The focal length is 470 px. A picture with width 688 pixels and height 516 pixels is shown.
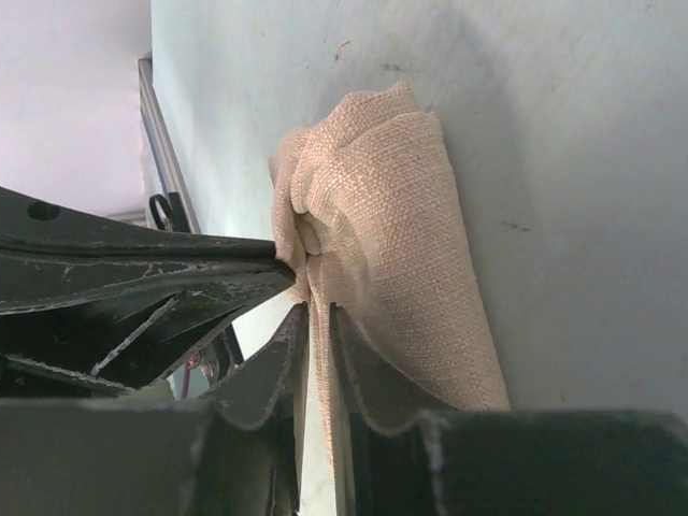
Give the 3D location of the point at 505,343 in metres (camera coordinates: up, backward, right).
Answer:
(-0.020, -0.112, 0.038)

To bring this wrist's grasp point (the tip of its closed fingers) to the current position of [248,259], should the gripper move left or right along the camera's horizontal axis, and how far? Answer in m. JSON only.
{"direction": "left", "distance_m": 0.023}

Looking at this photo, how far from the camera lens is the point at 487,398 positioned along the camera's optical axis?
0.11m

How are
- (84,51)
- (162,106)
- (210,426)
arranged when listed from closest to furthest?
(210,426) < (162,106) < (84,51)

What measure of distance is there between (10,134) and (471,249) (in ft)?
2.18

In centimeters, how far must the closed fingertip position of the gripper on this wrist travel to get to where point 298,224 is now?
2.9

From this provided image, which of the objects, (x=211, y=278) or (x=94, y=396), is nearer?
(x=211, y=278)

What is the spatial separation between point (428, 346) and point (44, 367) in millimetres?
126

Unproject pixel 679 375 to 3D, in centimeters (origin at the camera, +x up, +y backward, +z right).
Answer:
(-2.0, -7.9, 5.6)

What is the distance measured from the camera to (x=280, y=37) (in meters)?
0.19

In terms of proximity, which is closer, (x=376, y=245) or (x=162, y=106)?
(x=376, y=245)

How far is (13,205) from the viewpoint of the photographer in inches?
5.51

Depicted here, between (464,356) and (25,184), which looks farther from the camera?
(25,184)

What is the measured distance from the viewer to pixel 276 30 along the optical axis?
19.6 cm

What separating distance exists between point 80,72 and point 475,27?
0.59m

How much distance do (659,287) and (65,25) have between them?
611 millimetres

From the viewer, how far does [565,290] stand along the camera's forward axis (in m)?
0.10

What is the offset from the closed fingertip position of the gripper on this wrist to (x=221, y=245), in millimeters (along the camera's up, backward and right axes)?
(21, -1, -32)

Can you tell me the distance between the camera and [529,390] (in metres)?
0.11

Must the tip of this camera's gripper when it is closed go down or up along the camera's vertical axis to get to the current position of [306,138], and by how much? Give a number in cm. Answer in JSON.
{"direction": "up", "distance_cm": 5.2}

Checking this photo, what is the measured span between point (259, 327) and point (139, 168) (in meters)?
0.52

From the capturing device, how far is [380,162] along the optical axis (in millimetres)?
110

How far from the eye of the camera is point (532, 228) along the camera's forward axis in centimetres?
10.0

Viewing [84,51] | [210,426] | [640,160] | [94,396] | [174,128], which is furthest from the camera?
[84,51]

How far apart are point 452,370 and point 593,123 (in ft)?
0.19

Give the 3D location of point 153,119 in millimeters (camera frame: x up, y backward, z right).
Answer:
(159, -521, -220)

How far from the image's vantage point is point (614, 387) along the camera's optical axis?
89 millimetres
